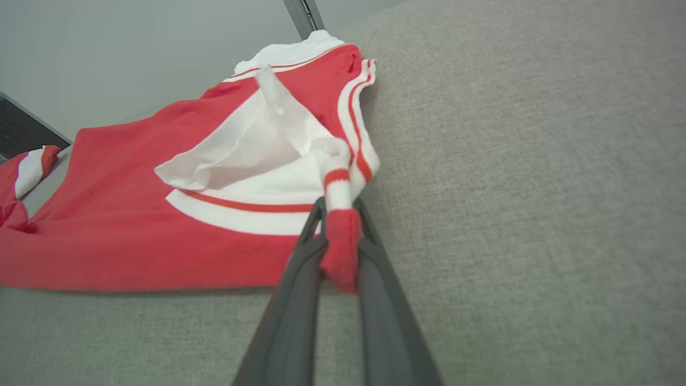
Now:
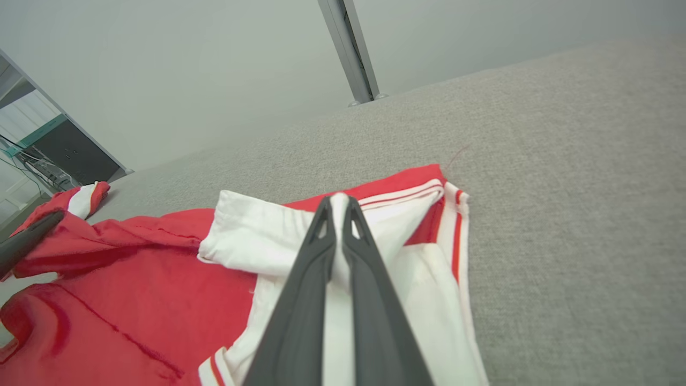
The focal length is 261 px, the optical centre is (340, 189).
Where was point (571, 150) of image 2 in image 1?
[464, 45]
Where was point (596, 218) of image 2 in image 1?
[472, 87]
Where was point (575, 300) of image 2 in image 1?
[448, 140]
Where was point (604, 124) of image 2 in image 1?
[493, 23]
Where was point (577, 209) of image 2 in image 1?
[460, 83]
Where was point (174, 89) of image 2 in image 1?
[114, 49]
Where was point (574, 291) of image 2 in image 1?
[448, 135]
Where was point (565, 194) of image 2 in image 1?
[453, 75]
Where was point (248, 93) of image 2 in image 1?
[194, 47]
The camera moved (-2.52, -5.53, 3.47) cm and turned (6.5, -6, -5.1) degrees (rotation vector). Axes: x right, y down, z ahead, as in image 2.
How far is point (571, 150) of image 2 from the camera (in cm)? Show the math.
Match in image 1: (464, 45)
Lens distortion: too large to triangulate
Depth by eye ~ 16.8 cm
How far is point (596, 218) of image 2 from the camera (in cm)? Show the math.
Match in image 1: (472, 87)
Lens distortion: too large to triangulate
Depth by eye ~ 13.3 cm
